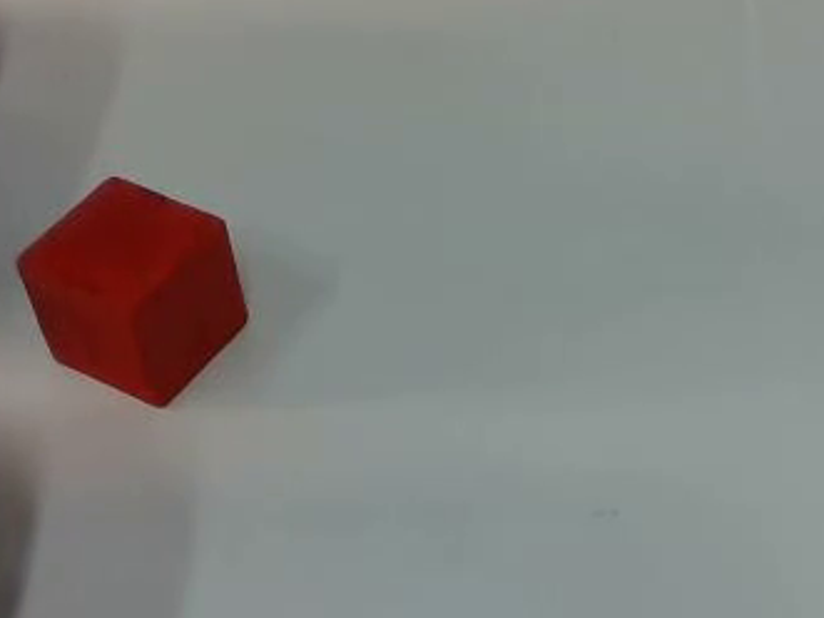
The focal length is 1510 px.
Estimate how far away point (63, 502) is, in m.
0.498
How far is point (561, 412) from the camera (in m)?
0.518
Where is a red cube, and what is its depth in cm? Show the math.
Position in the image: (130, 290)
Opposite edges: (62, 362), (209, 214)
Apparent size = √((209 - 62)² + (362 - 214)²) = 209 px
True size ≈ 7.5 cm
Depth = focal length · true size / apparent size = 1510 · 7.5 / 209 = 54.2 cm
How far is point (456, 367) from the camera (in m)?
0.533
